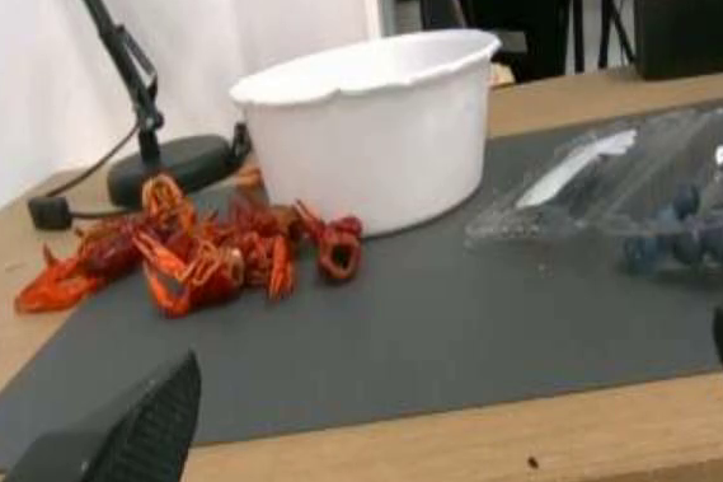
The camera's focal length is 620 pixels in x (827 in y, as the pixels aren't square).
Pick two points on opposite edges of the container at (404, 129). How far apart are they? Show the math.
Real size ≈ 18.3 cm
Edges: (259, 164), (486, 110)
Size in the image = sqrt((486 - 259)^2 + (164 - 110)^2) = 233 px
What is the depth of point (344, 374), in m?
0.339
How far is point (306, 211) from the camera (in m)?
0.461
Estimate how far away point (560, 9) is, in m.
2.508
